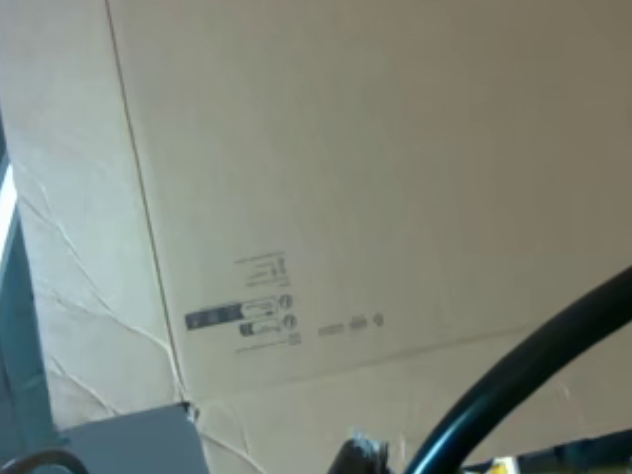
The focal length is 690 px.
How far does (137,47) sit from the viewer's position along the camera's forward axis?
0.83 meters

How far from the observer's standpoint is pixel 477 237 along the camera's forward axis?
81.2 centimetres

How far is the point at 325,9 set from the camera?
32.23 inches

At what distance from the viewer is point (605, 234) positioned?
0.80 m

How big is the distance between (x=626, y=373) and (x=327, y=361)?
0.37 metres

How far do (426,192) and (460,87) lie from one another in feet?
0.44

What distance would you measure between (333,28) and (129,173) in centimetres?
29.5

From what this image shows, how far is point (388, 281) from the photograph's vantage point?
2.689 feet

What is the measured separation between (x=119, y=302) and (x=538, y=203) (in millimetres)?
511

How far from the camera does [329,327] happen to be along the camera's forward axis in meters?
0.82

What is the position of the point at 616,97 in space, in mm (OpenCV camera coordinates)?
(369, -171, 795)

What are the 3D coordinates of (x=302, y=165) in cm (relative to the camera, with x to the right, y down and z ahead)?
(-1.3, -8.5, 82.3)

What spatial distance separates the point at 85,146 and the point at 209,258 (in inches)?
7.62

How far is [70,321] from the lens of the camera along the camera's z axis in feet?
2.76

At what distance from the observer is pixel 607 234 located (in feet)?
2.63

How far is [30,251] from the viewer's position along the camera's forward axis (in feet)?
2.77

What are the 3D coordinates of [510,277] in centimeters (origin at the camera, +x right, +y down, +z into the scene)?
(23.8, 4.9, 81.1)

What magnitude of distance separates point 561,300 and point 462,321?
0.411ft
